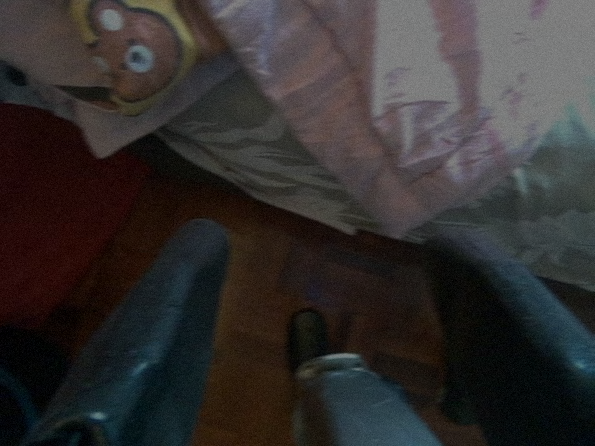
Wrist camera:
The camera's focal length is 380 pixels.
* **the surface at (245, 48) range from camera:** 8 inches
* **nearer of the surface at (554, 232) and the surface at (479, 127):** the surface at (479, 127)
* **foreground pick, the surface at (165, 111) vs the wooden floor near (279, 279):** the surface at (165, 111)
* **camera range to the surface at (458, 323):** 3 inches
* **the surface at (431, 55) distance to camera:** 9 inches
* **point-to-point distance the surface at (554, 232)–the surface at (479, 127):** 5 inches
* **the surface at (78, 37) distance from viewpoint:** 7 inches
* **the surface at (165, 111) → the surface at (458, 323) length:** 9 inches
